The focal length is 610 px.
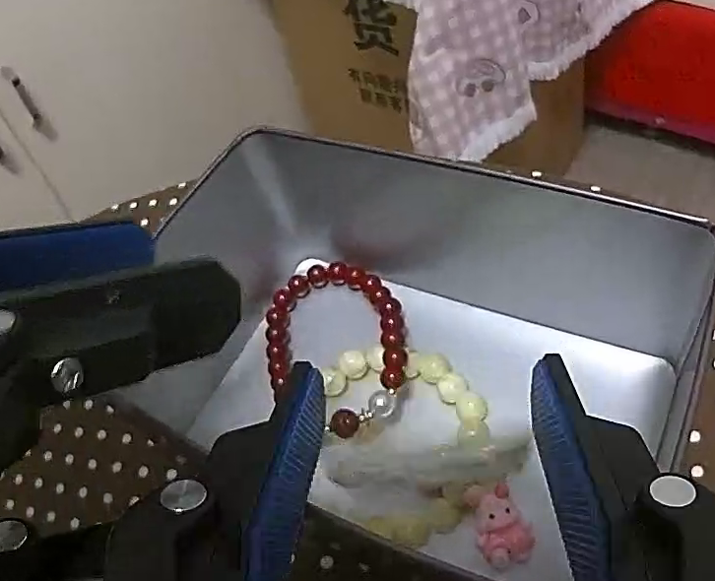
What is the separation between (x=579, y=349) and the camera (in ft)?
0.612

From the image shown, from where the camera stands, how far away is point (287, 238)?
220mm

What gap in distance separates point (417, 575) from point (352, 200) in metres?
0.115

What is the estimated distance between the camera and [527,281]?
179 mm

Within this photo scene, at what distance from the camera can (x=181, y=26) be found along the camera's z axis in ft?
2.867

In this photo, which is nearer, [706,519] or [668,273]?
[706,519]

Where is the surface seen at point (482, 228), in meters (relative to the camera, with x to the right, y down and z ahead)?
(0.035, -0.017, 0.169)

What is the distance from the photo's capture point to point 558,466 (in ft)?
0.311

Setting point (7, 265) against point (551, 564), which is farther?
point (551, 564)

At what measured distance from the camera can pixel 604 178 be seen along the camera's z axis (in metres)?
1.165

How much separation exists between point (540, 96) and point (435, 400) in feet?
3.000

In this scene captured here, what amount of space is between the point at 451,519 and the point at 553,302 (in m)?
0.072

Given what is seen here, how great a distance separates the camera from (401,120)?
101.8 centimetres

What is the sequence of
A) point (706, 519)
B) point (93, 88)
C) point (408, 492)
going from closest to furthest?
point (706, 519) < point (408, 492) < point (93, 88)

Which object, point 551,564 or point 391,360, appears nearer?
point 551,564

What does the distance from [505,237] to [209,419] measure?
116 millimetres

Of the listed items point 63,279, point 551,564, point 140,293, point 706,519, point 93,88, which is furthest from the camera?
point 93,88

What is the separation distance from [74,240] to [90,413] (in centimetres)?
11.8

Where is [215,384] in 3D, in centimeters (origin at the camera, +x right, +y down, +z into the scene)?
(-5.0, 3.3, 20.8)

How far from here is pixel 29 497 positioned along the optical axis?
0.664 ft

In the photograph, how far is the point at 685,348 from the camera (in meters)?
0.157

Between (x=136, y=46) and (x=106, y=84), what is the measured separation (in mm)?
73

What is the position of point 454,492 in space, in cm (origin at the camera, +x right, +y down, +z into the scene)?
(2.7, 5.9, 16.7)
